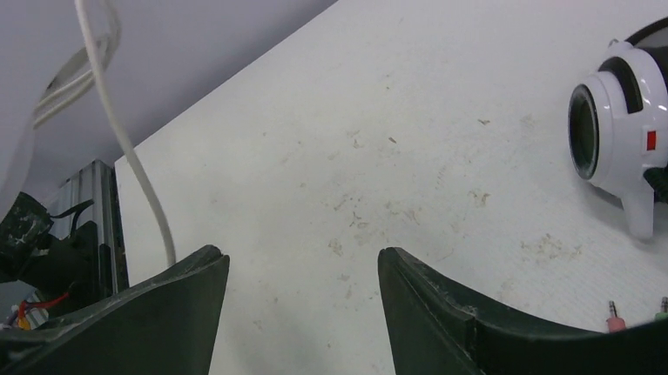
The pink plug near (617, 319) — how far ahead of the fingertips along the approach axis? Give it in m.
Looks like 0.011 m.
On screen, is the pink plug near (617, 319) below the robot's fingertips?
Yes.
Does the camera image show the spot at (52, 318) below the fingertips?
Yes.
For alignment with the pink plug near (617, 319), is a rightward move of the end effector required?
Yes
